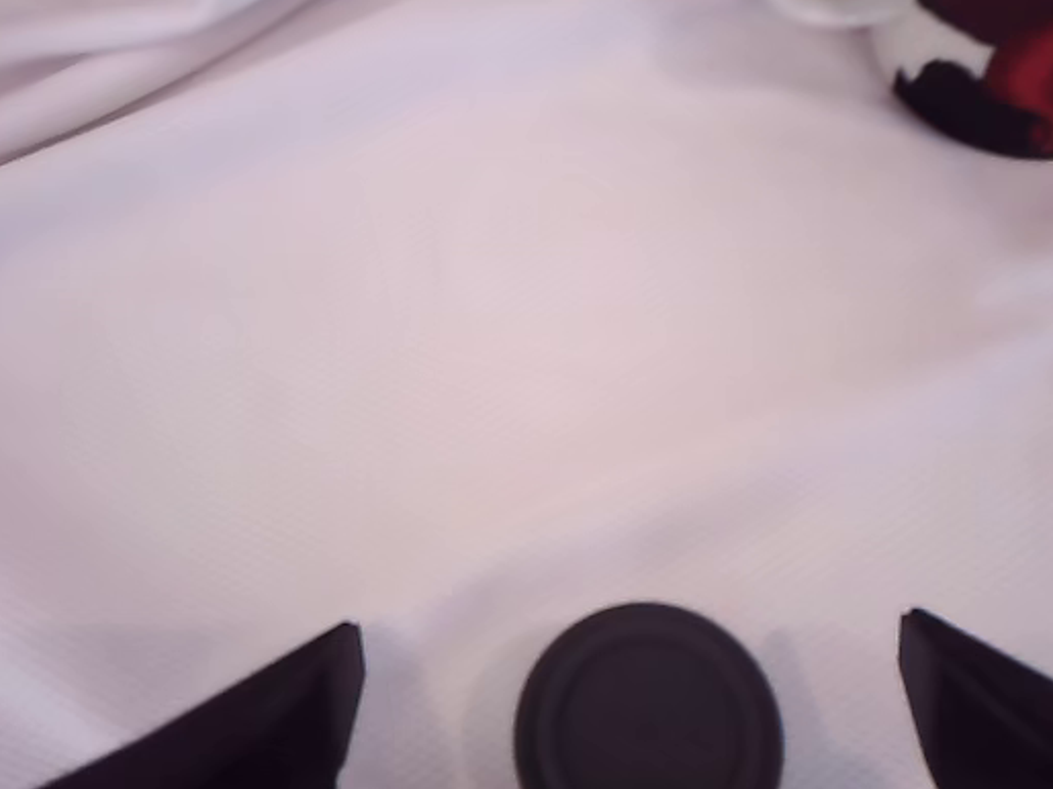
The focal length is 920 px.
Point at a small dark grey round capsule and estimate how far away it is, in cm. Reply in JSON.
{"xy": [647, 740], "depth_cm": 11.7}
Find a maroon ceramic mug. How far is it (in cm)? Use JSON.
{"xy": [1035, 56], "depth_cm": 18.0}
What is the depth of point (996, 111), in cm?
19.4
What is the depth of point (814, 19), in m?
0.19
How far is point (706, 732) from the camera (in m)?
0.12
